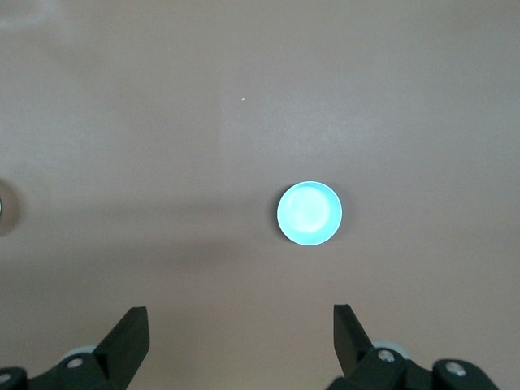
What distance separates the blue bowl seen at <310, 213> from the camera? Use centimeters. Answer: It's roughly 61.3 cm from the lens.
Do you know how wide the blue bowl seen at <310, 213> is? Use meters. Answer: About 0.123 m across.
